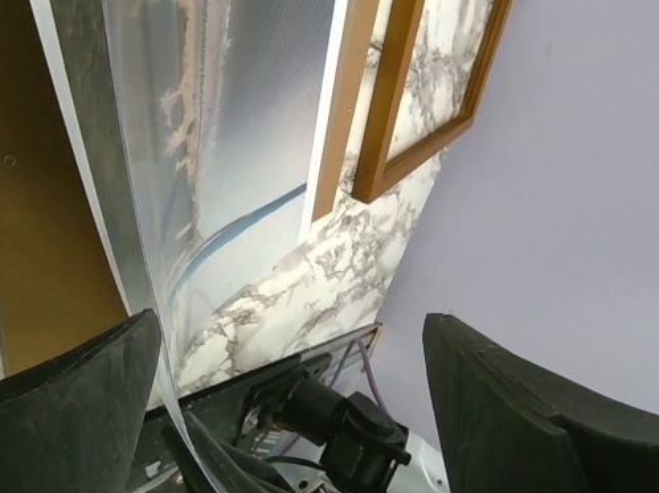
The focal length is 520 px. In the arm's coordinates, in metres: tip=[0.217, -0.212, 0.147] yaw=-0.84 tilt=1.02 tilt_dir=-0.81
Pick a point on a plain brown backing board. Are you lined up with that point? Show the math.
Plain brown backing board: at (56, 296)
Going straight down, the gripper lands at: (6, 175)
Gap right in the picture ~ -0.008 m (measured parallel to the ground, though from here the point appears right of the landing spot)
Gap up in the picture ~ -0.068 m
Picture right, in the arm's axes = (cos(yaw), sin(yaw)) = (cos(-0.84), sin(-0.84)) = (0.667, -0.745)
Picture up, in the arm's axes = (-sin(yaw), cos(yaw)) = (0.745, 0.667)
Move = gap right * picture right + gap up * picture up = -0.008 * (0.667, -0.745) + (-0.068) * (0.745, 0.667) = (-0.056, -0.039) m
Goal = tip + move = (0.217, -0.212) + (-0.056, -0.039) = (0.161, -0.251) m
Length of the move = sqrt((-0.056)**2 + (-0.039)**2) = 0.068 m
Lined up (within 0.02 m)? 0.068 >= 0.02, so no
